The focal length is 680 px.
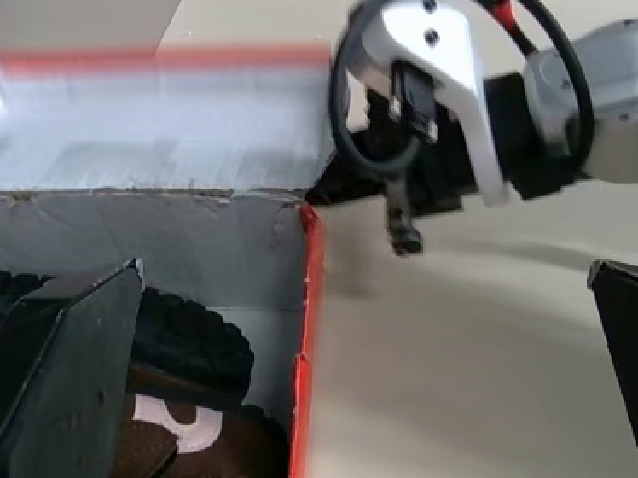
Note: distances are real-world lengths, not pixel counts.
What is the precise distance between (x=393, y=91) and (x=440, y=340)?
12.4cm

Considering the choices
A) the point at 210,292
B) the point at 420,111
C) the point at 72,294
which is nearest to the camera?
the point at 72,294

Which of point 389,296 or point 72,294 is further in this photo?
point 389,296

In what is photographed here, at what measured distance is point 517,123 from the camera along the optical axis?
27.7 centimetres

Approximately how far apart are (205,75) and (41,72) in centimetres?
8.6

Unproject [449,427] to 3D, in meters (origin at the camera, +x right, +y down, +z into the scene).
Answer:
(0.057, 0.083, 0.295)

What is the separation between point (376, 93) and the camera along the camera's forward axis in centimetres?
28.0

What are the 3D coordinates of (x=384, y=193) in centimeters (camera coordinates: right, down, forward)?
(2.8, -2.0, 29.3)

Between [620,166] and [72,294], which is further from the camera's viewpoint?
[620,166]

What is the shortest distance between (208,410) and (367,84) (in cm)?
14.6

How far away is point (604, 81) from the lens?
0.26m

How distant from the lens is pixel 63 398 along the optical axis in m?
0.07

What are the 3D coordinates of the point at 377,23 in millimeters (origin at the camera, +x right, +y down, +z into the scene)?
(22, -81, 252)

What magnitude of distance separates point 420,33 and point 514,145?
0.204 ft

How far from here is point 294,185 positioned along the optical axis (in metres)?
0.28

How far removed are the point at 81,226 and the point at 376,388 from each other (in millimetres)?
153

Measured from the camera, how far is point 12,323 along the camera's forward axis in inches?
3.00

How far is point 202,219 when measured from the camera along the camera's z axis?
11.46 inches

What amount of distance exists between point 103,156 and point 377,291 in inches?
5.83

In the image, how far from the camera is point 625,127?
0.26m

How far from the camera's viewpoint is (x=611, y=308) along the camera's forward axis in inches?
3.87

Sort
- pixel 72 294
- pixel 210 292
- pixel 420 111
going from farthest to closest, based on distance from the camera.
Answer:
pixel 210 292 > pixel 420 111 > pixel 72 294

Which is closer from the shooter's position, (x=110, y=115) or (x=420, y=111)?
(x=420, y=111)
